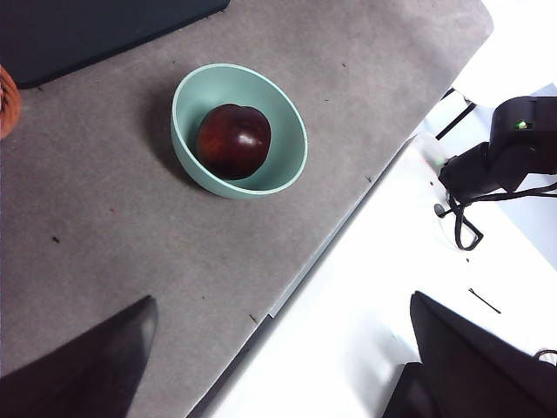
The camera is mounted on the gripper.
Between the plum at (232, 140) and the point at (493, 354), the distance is 0.263 metres.
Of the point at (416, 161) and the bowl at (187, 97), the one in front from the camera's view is the bowl at (187, 97).
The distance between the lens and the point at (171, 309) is 0.299 metres.
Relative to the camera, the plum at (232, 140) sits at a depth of 0.316 metres.
